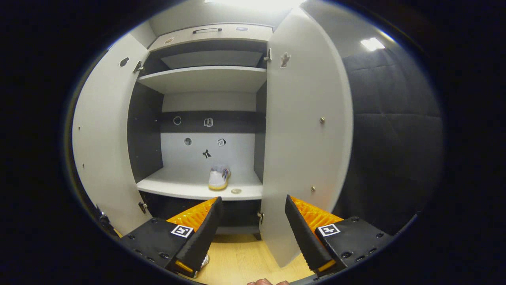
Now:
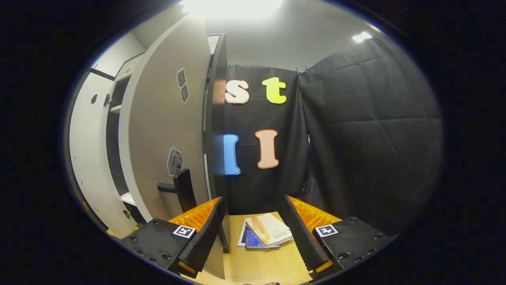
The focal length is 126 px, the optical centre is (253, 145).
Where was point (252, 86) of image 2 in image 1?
hidden
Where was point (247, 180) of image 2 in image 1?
hidden
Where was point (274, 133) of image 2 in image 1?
hidden
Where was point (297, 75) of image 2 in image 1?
hidden
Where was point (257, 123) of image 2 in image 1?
hidden
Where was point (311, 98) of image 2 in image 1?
hidden
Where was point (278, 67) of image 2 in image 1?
hidden
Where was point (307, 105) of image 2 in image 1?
hidden
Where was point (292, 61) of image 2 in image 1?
hidden
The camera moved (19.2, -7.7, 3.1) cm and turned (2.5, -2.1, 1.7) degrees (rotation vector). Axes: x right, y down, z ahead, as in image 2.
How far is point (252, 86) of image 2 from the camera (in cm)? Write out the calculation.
In image 1: hidden, so can't triangulate
Depth ≈ 87.0 cm
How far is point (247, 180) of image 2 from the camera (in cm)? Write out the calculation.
In image 1: hidden, so can't triangulate
Depth ≈ 85.7 cm
